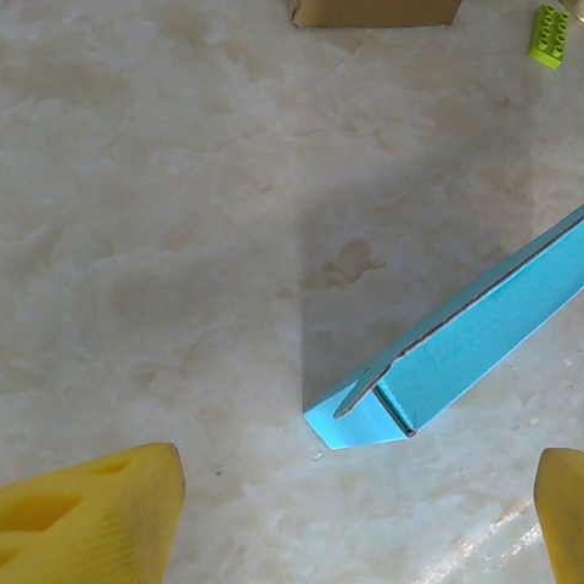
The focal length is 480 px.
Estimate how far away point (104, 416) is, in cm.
25.9
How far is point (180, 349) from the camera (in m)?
0.281
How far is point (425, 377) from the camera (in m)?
0.177
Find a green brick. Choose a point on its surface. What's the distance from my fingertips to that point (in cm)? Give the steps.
Where the fingertips would meet: at (359, 470), depth ≈ 9.4 cm
Green brick: at (549, 34), depth ≈ 44.6 cm
Forward = object depth − fingertip depth = 44.6 − 9.4 = 35.2 cm
Right of the fingertips ≈ 18.1 cm
Down from the fingertips ≈ -28.0 cm
Straight-line distance = √(forward² + right² + down²) = √(35.2² + 18.1² + (-28.0)²) = 48.5 cm
